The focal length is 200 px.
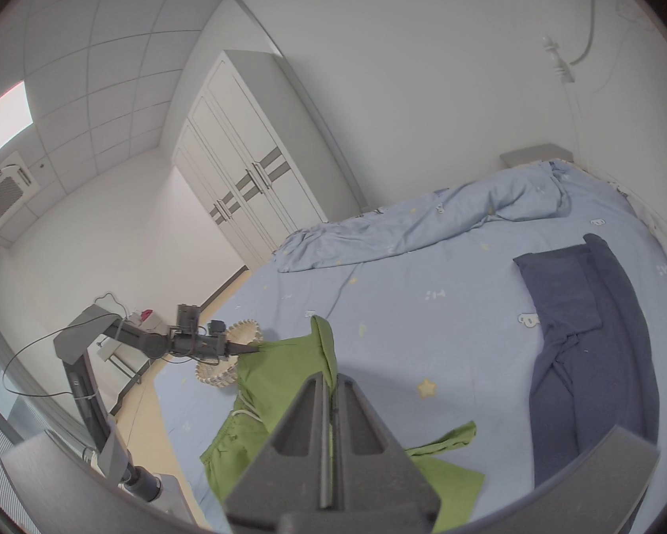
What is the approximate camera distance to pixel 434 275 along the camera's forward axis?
20.76 inches

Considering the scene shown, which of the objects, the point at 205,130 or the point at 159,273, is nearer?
the point at 205,130

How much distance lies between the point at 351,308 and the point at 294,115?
1.496 metres

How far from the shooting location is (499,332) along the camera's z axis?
0.310 meters

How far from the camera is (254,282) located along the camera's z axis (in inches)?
49.93

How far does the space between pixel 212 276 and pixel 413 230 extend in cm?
372.7

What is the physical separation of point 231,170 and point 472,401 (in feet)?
6.613

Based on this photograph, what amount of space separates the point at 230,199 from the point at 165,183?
2.295m

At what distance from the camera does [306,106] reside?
55.93 inches

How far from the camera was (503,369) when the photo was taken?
0.838 ft

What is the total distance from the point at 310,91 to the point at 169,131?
100.91 inches

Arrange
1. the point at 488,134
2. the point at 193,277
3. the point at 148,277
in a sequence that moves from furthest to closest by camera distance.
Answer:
the point at 193,277, the point at 148,277, the point at 488,134

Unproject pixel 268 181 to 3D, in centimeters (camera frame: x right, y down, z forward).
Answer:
(-49.5, -66.2, 147.6)

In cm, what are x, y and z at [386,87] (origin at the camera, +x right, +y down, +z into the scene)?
(37.1, -122.5, 111.7)

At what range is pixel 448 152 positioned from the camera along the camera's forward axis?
3.990ft

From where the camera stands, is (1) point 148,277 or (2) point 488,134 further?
(1) point 148,277

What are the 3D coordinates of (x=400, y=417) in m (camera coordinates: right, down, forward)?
(0.113, 0.248, 0.285)

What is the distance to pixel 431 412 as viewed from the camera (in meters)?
0.266

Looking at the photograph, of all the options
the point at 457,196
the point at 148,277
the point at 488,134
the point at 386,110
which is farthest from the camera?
the point at 148,277

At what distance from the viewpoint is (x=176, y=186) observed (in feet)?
9.647

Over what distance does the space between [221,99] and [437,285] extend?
181.0 cm

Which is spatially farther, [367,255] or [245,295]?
[245,295]

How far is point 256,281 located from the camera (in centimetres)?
126.5
